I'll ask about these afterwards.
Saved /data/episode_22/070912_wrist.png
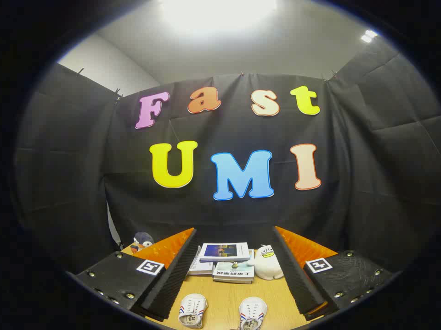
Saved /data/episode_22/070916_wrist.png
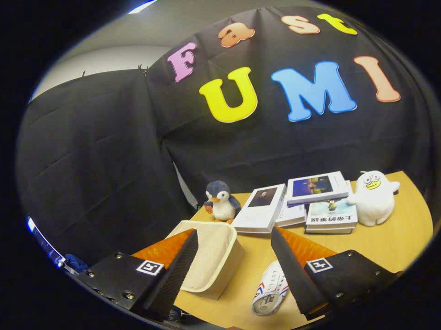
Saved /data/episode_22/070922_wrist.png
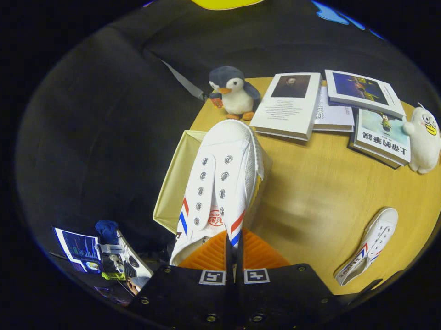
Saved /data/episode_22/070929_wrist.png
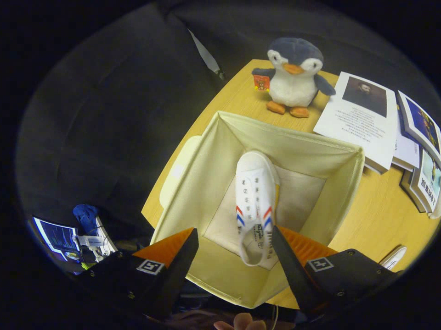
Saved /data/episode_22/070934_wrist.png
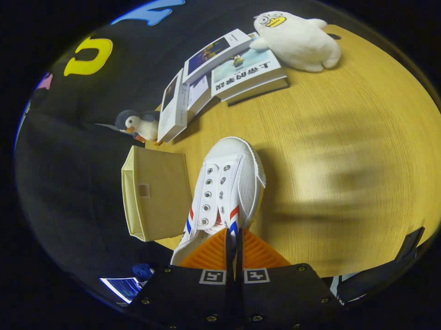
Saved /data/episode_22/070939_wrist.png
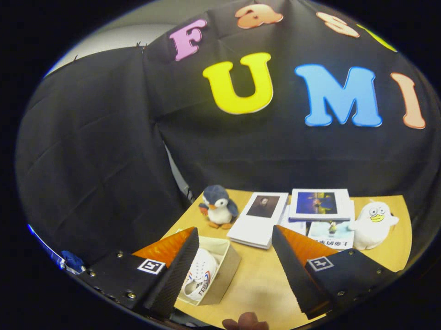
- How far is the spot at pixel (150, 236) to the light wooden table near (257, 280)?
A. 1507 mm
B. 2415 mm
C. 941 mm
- C
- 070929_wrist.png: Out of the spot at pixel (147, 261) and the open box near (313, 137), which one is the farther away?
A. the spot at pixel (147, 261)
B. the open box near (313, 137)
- B
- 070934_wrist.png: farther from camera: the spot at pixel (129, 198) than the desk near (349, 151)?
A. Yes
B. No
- A
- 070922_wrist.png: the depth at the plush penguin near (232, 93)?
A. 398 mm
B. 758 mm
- A
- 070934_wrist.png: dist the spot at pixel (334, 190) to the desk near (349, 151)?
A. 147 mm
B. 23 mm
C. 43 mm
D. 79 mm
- D
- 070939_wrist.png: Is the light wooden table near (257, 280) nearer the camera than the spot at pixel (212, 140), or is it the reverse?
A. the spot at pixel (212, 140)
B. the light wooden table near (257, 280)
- B
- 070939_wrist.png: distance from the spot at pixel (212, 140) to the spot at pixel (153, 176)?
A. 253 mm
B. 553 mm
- B
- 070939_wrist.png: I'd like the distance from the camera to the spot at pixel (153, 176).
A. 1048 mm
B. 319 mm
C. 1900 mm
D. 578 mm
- A
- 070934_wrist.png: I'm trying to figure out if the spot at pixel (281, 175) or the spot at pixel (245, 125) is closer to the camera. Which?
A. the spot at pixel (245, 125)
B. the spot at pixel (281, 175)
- B
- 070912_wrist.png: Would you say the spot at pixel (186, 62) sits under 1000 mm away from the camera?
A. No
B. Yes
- A
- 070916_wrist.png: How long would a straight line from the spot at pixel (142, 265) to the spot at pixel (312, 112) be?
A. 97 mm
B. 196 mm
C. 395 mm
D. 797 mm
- D
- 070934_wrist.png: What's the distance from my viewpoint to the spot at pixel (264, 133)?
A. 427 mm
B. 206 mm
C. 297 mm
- C
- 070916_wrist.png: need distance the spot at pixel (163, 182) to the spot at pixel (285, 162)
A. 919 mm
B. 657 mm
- A
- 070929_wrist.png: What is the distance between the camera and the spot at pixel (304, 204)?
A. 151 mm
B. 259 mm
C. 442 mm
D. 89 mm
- B
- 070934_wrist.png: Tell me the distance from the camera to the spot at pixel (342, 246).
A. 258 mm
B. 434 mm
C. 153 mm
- C
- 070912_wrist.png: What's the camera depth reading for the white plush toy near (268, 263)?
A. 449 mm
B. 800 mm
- A
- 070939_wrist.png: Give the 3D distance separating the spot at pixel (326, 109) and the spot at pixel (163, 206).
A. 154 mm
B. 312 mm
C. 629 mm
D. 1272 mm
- D
